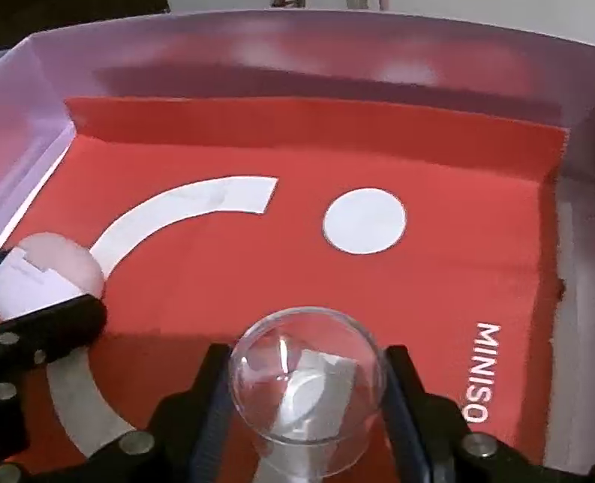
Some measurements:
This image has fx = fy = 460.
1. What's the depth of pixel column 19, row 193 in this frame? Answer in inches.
9.3 inches.
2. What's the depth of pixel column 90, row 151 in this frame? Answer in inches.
9.6 inches.
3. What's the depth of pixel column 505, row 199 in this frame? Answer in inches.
6.8 inches.
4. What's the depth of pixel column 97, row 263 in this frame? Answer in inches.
7.0 inches.
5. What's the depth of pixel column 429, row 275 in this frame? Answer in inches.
6.4 inches.
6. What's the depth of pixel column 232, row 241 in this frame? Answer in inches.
7.4 inches.
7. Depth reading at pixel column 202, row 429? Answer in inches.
3.2 inches.
